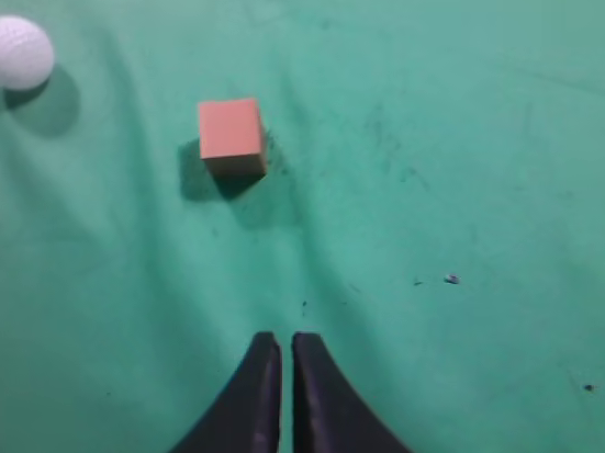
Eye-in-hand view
Where along the depth axis is the spot at pixel x=108, y=297, counting from the camera? Use inches. No need to be exact. 11 inches
For my depth test, please say which of the spot at pixel x=246, y=419 and the spot at pixel x=90, y=153 is the farther object. The spot at pixel x=90, y=153
Tell me how far into the scene the spot at pixel x=522, y=349 sits, measured from the camera. Use inches. No need to be exact. 10 inches
What's the camera depth reading for the spot at pixel x=438, y=407? Use inches. No need to be exact. 10 inches
does the spot at pixel x=78, y=276 sit further than 8 inches away from the lens Yep
What is the depth value of the spot at pixel x=75, y=305? Use inches. No need to be exact. 11 inches
